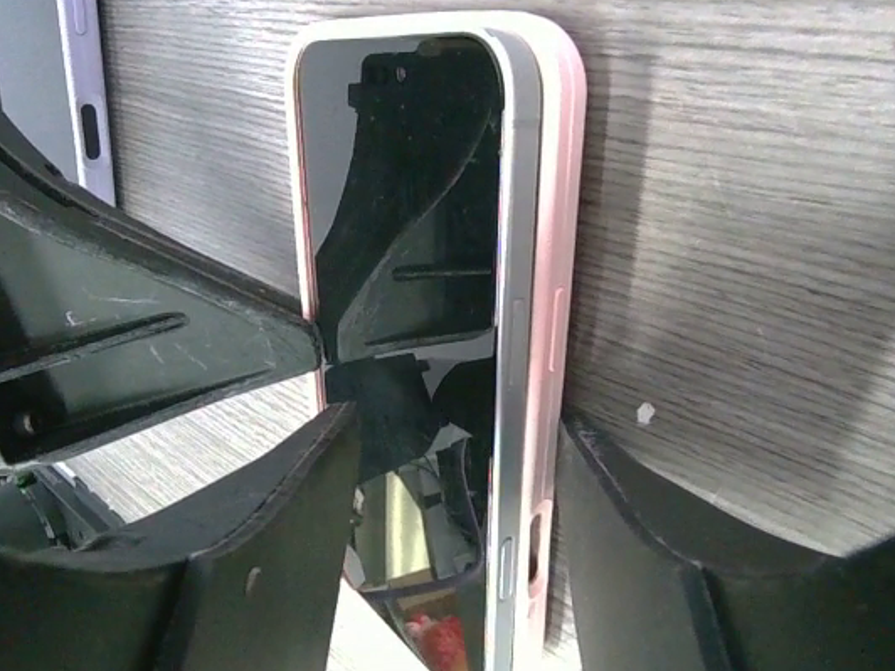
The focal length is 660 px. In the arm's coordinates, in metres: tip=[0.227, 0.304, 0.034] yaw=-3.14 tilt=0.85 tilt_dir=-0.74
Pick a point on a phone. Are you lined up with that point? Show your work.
Phone: pixel (436, 125)
Going straight down, the gripper lands at: (454, 426)
Offset right in the picture ≈ -0.001 m
Offset up in the picture ≈ 0.065 m
Picture right, in the arm's axes = (cos(yaw), sin(yaw)) = (cos(-3.14), sin(-3.14)) = (-1.000, -0.002)
Picture up, in the arm's axes = (-sin(yaw), cos(yaw)) = (0.002, -1.000)
Move = offset right · picture right + offset up · picture up = -0.001 · (-1.000, -0.002) + 0.065 · (0.002, -1.000) = (0.001, -0.065) m
Goal = tip + move = (0.227, 0.304) + (0.001, -0.065) = (0.228, 0.239) m
Length of the move = √(0.001² + (-0.065)²) = 0.065 m
Lined up (within 0.02 m)? 0.065 ≥ 0.02, so no
